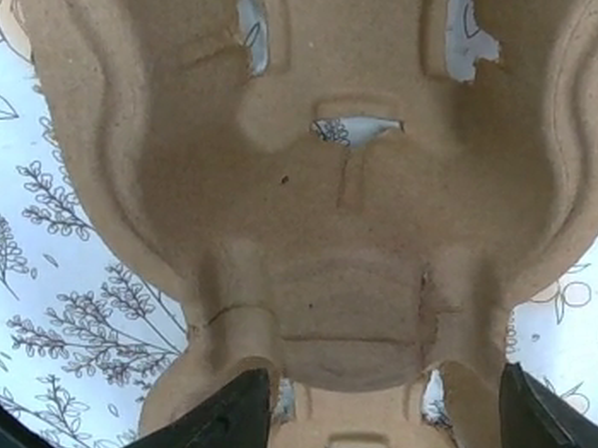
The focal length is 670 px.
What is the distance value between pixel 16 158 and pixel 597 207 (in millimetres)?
147

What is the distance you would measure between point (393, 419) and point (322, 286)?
0.237ft

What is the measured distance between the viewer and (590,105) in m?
0.121

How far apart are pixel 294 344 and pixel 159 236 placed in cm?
3.8

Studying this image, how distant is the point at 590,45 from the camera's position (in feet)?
0.382

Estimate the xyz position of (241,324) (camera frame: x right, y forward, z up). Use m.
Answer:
(-0.012, 0.148, -0.022)

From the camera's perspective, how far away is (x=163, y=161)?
5.72 inches

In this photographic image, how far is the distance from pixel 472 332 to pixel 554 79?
5.8cm

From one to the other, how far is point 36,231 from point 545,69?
145mm

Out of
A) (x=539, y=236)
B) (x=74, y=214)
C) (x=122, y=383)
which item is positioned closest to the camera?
(x=539, y=236)

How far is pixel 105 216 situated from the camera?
0.143 meters

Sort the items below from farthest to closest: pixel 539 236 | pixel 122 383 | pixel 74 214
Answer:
pixel 122 383
pixel 74 214
pixel 539 236

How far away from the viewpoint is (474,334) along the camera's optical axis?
0.485ft

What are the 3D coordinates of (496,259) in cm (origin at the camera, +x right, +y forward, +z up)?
(4.3, 14.3, -0.8)

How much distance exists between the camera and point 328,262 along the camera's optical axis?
0.486 ft

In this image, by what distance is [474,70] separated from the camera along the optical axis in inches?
6.12

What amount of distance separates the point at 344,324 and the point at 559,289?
6.8cm

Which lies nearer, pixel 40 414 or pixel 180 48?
pixel 180 48

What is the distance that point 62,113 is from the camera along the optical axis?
133mm

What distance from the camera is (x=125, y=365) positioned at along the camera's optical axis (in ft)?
0.717

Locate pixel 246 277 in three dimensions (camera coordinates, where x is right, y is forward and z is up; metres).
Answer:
(-0.011, 0.149, -0.012)

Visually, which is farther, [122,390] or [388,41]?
[122,390]

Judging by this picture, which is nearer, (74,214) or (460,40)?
(460,40)
